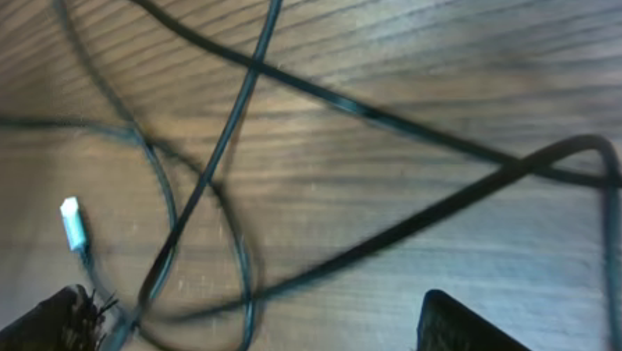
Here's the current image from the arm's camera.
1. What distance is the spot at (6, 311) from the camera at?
0.325 m
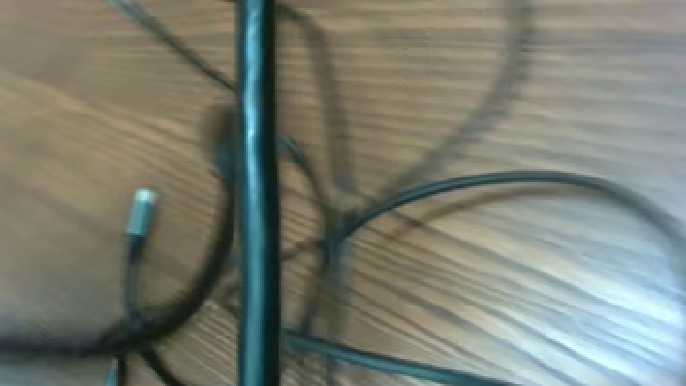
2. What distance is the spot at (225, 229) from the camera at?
0.335 m
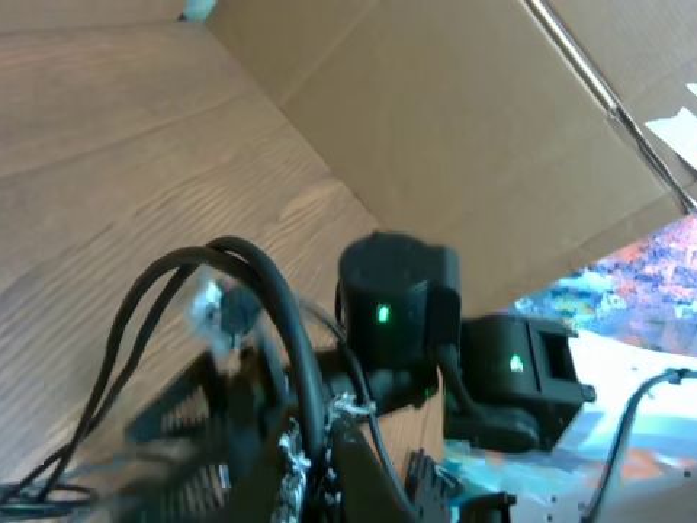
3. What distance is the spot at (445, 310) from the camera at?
0.275 m
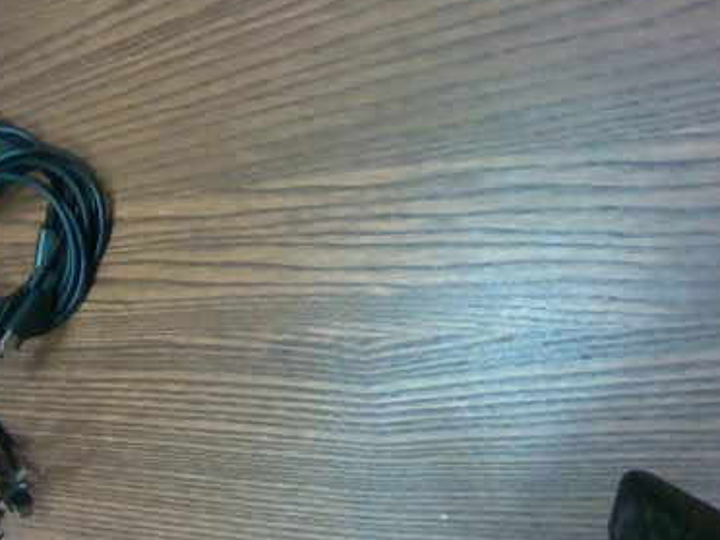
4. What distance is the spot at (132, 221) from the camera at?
0.308 m
